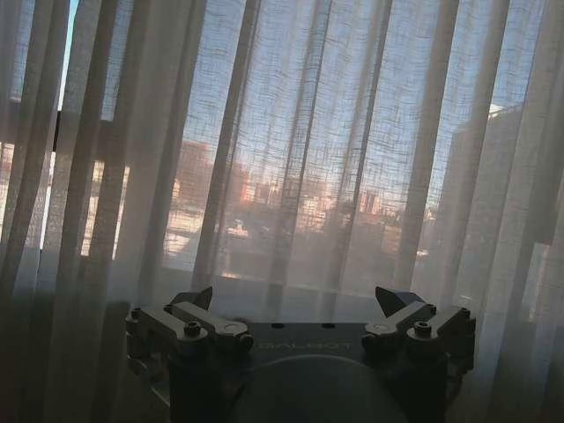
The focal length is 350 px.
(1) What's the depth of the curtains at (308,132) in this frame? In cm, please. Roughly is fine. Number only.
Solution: 110
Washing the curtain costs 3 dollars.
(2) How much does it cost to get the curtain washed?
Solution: Washing the curtain costs 3 dollars.
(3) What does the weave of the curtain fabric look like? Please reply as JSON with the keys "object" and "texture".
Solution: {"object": "curtain", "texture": "sheer, with fine crisscrossing threads"}
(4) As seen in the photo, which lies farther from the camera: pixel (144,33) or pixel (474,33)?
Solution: pixel (474,33)
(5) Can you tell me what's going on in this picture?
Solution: A dark robotic gripper is in front of a window covered by sheer curtains, with city buildings and a blue sky faintly visible outside.
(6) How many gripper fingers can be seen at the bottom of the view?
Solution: Two fingers
